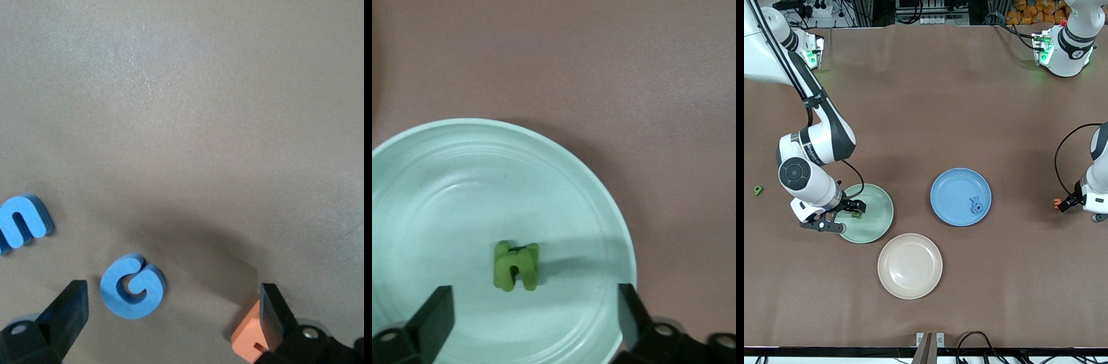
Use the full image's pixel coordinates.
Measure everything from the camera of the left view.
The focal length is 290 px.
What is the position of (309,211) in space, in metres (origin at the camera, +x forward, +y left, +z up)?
(0.145, -0.064, -0.015)

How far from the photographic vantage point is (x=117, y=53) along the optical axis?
0.144 meters

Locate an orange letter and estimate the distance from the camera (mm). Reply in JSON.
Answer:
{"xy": [250, 338], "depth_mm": 147}

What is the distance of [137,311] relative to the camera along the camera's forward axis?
0.494ft

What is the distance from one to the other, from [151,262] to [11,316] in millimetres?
86

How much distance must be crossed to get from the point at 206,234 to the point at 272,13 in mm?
111

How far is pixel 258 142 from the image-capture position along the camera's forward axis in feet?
0.470

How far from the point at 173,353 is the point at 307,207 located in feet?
0.351

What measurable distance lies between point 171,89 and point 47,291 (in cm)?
12.7

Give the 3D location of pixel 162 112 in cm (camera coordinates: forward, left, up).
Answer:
(14.6, 1.0, 3.4)

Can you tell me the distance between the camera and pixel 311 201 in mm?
144

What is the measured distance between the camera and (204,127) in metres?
0.145

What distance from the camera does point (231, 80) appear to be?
0.141 meters

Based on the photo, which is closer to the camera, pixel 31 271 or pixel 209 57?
pixel 209 57

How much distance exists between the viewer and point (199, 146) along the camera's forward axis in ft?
0.479

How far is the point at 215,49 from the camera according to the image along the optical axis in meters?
0.140
